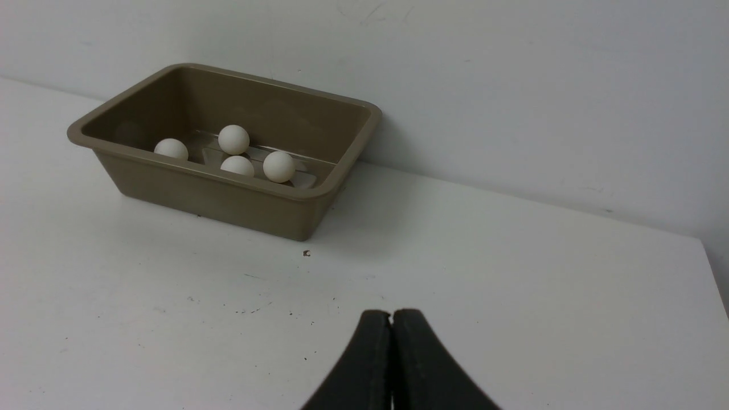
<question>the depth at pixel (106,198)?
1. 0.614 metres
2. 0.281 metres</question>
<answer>1</answer>
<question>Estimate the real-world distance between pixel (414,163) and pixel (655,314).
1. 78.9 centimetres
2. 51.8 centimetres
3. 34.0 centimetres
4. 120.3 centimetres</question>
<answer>3</answer>
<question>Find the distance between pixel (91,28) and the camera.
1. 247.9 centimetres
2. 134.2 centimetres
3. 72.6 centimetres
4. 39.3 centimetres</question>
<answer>3</answer>
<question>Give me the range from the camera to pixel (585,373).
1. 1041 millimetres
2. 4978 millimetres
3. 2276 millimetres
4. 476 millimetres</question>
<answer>4</answer>
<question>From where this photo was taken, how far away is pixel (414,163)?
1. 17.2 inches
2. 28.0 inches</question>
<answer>2</answer>
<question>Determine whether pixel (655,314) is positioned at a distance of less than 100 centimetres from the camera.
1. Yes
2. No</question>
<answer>1</answer>
